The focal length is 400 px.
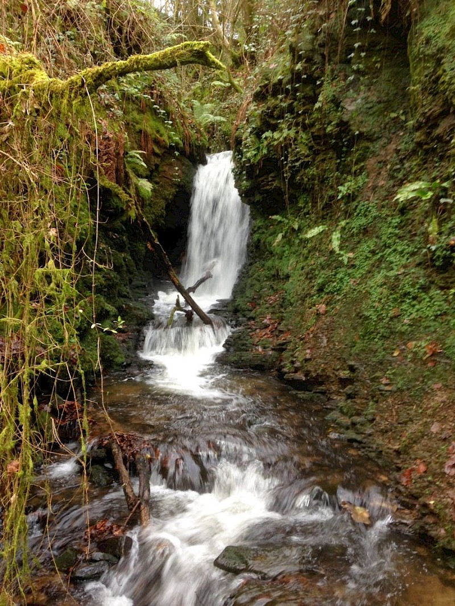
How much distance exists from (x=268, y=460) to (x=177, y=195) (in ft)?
27.9

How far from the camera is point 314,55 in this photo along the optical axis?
736 centimetres

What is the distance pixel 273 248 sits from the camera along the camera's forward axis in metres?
8.62

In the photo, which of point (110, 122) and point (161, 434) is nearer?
point (161, 434)

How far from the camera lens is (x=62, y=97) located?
2631 millimetres

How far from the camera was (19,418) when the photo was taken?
227 cm

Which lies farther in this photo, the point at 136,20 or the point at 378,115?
the point at 136,20

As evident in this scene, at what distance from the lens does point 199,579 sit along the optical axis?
3.38 metres

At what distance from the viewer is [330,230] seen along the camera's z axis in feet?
23.3

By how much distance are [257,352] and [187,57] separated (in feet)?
18.3

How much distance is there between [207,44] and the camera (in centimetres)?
297

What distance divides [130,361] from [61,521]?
4.07 meters

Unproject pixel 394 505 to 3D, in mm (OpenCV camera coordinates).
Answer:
(1654, 2000, 3943)

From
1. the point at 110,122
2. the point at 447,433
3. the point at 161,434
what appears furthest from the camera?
the point at 110,122

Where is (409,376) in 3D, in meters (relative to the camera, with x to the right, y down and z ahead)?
(2.16, 0.87, 4.73)

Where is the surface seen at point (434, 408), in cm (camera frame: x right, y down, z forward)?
(219, 112, 424)

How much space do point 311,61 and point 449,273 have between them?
509 centimetres

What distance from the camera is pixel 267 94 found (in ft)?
27.4

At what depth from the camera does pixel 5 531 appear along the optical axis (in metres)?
2.20

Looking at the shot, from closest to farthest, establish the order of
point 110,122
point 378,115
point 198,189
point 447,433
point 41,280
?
point 41,280 → point 447,433 → point 378,115 → point 110,122 → point 198,189

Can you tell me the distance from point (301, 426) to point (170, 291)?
262 inches

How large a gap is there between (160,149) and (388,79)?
620 cm

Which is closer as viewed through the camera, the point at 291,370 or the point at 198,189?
the point at 291,370
